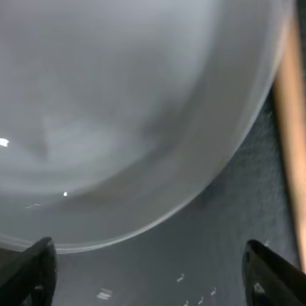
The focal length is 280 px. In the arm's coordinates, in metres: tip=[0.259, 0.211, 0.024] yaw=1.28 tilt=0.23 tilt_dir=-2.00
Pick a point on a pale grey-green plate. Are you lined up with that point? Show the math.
Pale grey-green plate: at (71, 110)
Spot straight below the gripper: (162, 203)
Error right in the image ~ -0.038 m
Error up in the image ~ 0.041 m
Image right, in the arm's axes = (cos(yaw), sin(yaw)) = (cos(1.28), sin(1.28)) = (0.287, 0.958)
Image up, in the arm's axes = (-sin(yaw), cos(yaw)) = (-0.958, 0.287)
Move = error right * image right + error up * image up = -0.038 * (0.287, 0.958) + 0.041 * (-0.958, 0.287) = (-0.050, -0.025) m
Goal = tip + move = (0.259, 0.211) + (-0.050, -0.025) = (0.209, 0.186) m
Distance to move = sqrt((-0.050)**2 + (-0.025)**2) = 0.056 m
Lined up (within 0.02 m)? 0.056 >= 0.02, so no
